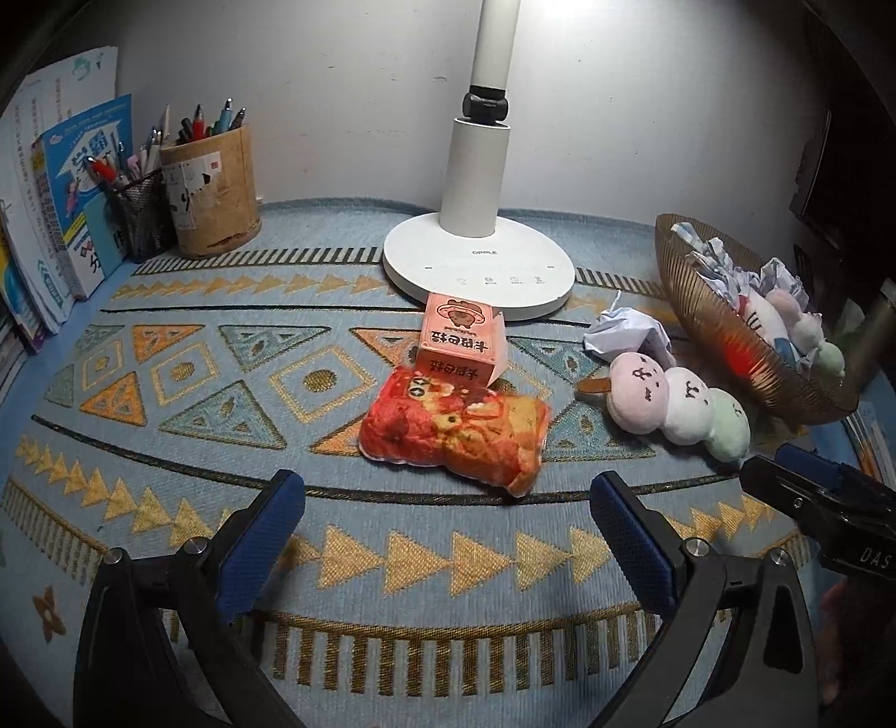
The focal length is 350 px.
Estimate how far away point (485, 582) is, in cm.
12.4
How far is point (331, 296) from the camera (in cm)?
23.8
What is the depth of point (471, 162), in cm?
23.3
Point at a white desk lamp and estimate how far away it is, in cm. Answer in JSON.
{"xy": [474, 253], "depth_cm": 26.3}
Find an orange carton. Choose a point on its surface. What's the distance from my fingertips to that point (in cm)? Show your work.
Where the fingertips would meet: pixel (443, 464), depth ~ 13.1 cm
Orange carton: pixel (462, 337), depth ~ 18.5 cm
Ahead = object depth - fingertip depth = 18.5 - 13.1 = 5.4 cm
Right of the fingertips ~ 1.0 cm
Down from the fingertips ~ -5.5 cm
Total distance = sqrt(ahead**2 + right**2 + down**2) = sqrt(5.4**2 + 1.0**2 + (-5.5)**2) = 7.8 cm
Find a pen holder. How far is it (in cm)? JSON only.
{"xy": [210, 180], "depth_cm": 21.8}
